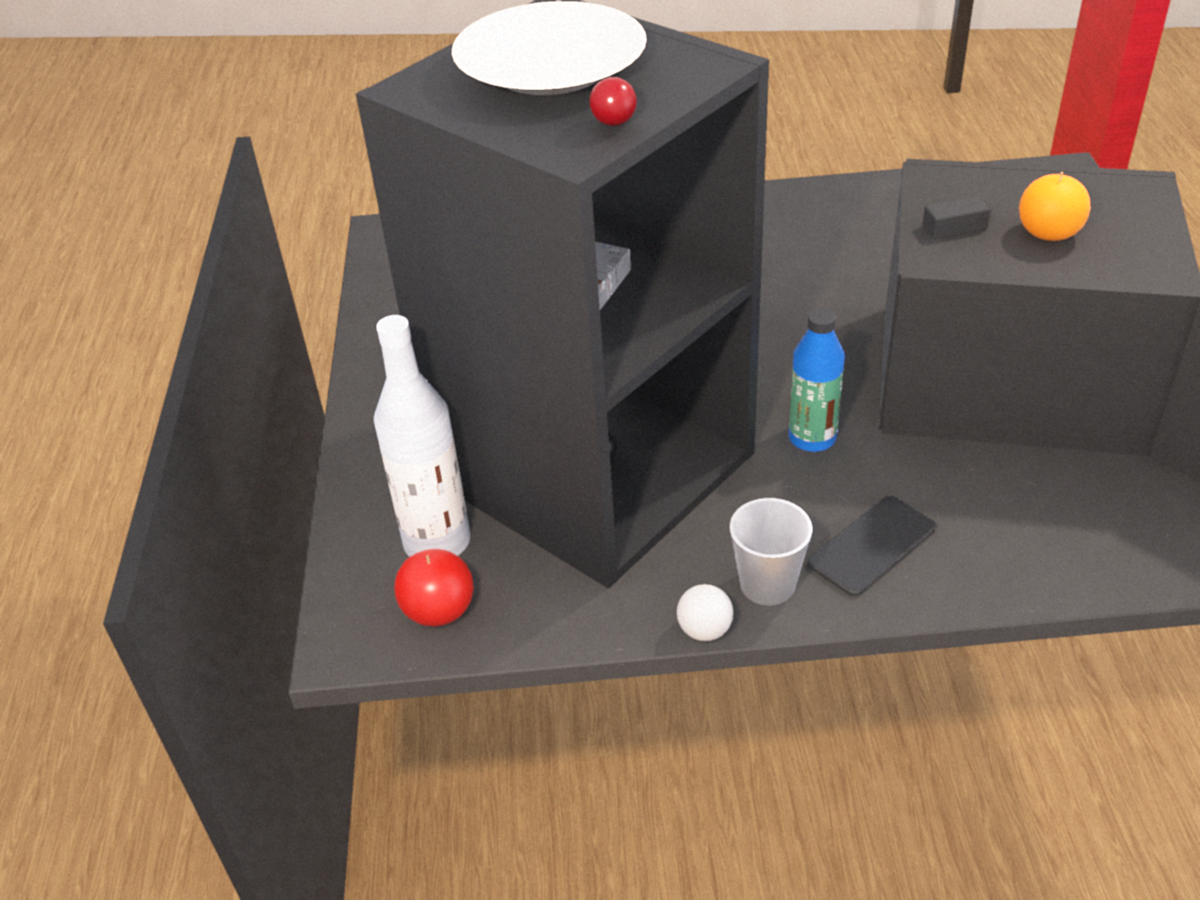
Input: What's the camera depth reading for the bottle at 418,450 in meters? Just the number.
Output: 1.29
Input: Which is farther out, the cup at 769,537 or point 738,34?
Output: point 738,34
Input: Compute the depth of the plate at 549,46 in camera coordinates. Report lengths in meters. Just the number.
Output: 1.21
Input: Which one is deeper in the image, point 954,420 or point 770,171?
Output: point 770,171
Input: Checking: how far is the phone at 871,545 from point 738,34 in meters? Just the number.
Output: 3.18
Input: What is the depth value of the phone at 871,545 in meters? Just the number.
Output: 1.38
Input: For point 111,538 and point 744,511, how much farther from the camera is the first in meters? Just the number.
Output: 1.32
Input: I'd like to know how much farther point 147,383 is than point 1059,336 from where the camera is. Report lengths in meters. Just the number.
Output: 1.64
